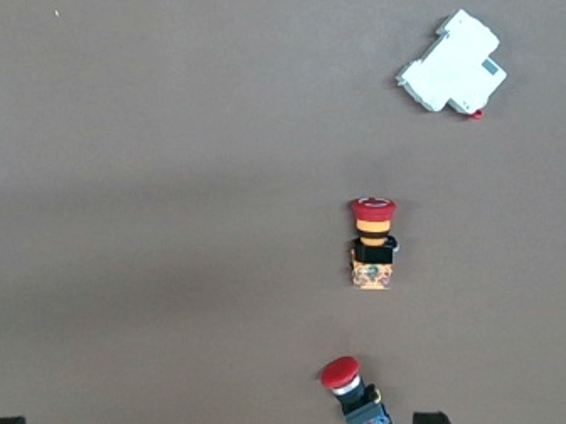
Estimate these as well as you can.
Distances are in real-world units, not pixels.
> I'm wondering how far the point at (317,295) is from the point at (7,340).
29.9 cm
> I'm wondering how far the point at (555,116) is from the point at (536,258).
12.9 cm
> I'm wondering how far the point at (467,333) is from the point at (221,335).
22.9 cm
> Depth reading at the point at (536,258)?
60.2 cm
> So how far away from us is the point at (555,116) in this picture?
57.9 cm
